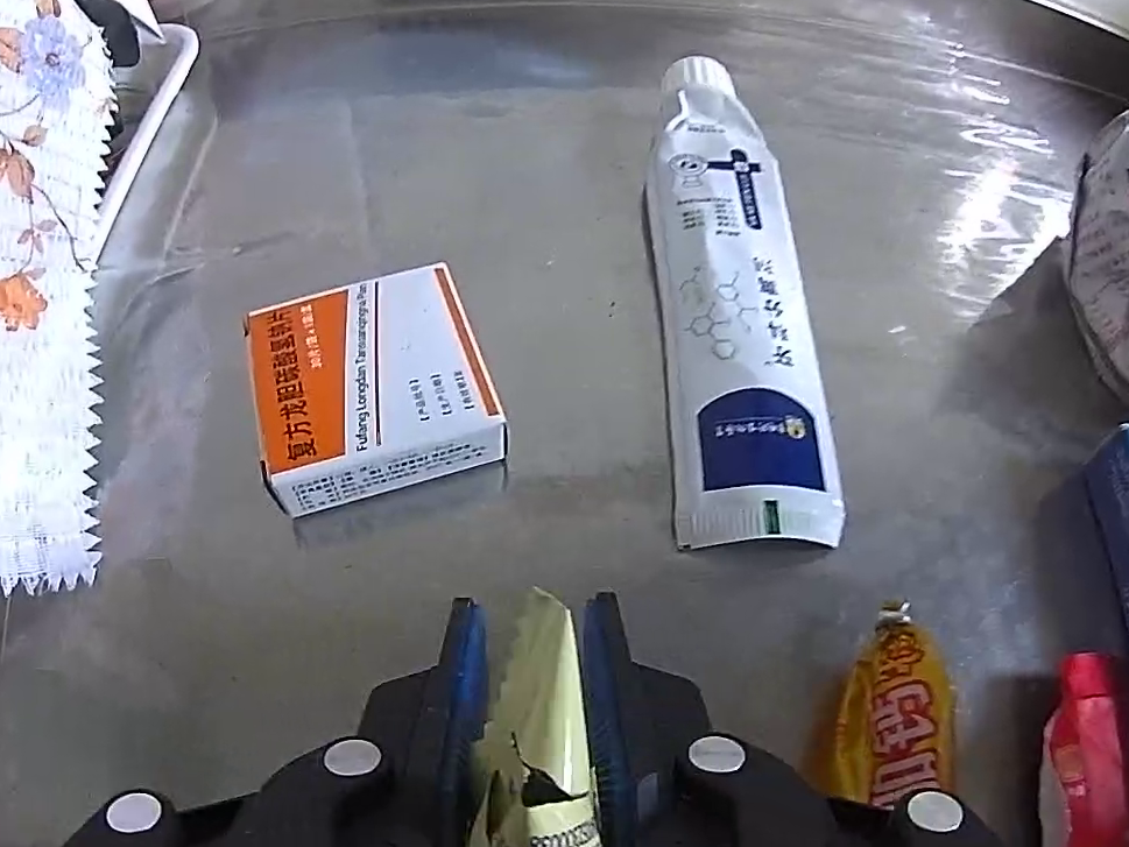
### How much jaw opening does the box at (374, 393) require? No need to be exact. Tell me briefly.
Looks like 2 inches.

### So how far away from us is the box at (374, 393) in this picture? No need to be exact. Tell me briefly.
The box at (374, 393) sits about 6 inches away.

